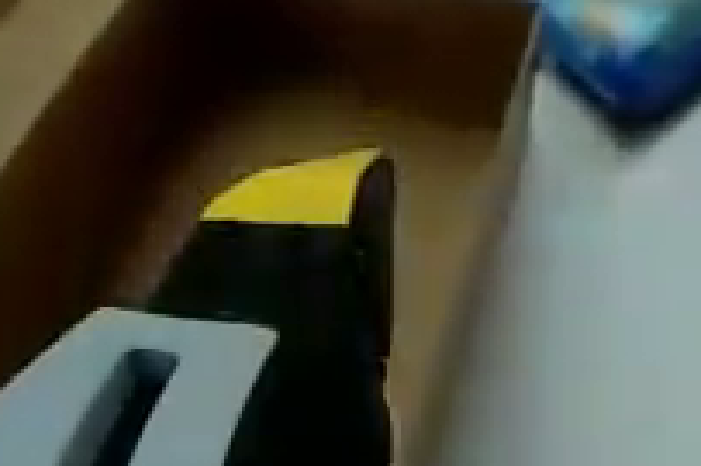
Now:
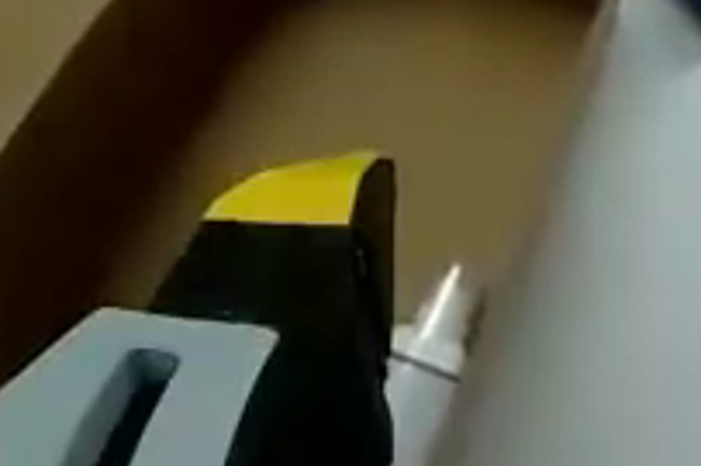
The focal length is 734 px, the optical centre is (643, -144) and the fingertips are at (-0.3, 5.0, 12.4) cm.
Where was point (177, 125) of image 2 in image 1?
[97, 254]
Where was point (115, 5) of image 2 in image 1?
[36, 129]
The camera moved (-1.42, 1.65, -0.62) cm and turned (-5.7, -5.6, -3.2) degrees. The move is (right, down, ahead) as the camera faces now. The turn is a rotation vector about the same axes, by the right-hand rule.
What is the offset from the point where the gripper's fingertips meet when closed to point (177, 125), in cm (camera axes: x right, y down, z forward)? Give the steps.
In image 1: (97, 254)
Lens distortion: too large to triangulate
Depth ~ 23.7 cm
Right of the camera ~ -18.7 cm
Down from the camera ~ 10.9 cm
From the fingertips = (right, down, depth) - fingertips = (-18.7, 10.9, 23.7) - (-0.3, 5.0, 12.4) = (-18.4, 5.9, 11.3) cm
Is that point where the fingertips would close? no
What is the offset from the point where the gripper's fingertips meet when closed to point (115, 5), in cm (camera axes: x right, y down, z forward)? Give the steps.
In image 1: (36, 129)
Lens distortion: too large to triangulate
Depth ~ 19.3 cm
Right of the camera ~ -17.5 cm
Down from the camera ~ 4.9 cm
From the fingertips = (right, down, depth) - fingertips = (-17.5, 4.9, 19.3) - (-0.3, 5.0, 12.4) = (-17.2, -0.1, 6.9) cm
Is that point where the fingertips would close? no
